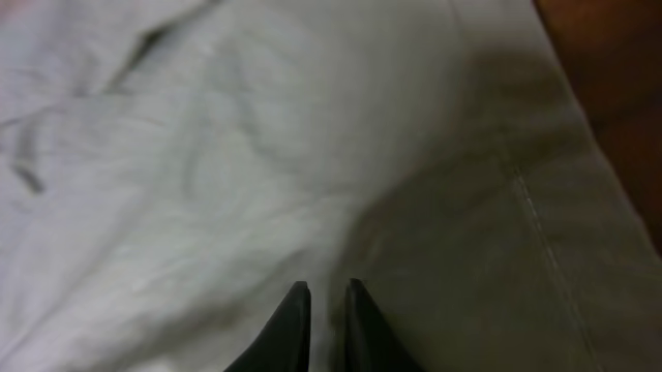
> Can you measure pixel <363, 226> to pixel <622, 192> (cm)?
Roughly 6.4 cm.
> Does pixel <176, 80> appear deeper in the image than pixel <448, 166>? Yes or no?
Yes.
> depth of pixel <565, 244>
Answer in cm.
Maybe 7.8 cm.
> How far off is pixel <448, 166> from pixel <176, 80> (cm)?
I get 12.8 cm.
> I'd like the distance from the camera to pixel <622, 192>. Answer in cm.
Maybe 7.3 cm.
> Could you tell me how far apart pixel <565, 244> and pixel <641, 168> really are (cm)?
It's about 2.3 cm.
